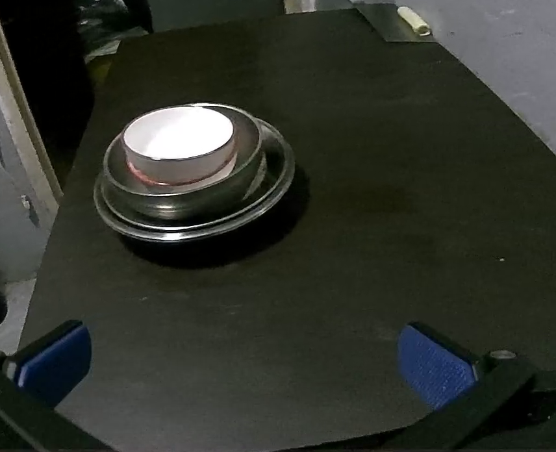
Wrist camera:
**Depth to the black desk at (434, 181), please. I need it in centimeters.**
The camera sees the black desk at (434, 181) at a depth of 38.7cm.

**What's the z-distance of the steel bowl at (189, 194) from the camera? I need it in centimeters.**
From the lens, the steel bowl at (189, 194) is about 31.9cm away.

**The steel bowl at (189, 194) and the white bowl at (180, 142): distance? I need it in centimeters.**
The distance of the steel bowl at (189, 194) from the white bowl at (180, 142) is about 4.1cm.

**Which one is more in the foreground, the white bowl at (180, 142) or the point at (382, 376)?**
Of the white bowl at (180, 142) and the point at (382, 376), the lower depth value goes to the point at (382, 376).

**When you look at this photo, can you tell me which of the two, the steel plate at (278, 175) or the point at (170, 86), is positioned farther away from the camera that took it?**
When the steel plate at (278, 175) and the point at (170, 86) are compared by camera distance, the farther is the point at (170, 86).

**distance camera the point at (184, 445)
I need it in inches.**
From the viewpoint of this photo, the point at (184, 445) is 9.3in away.

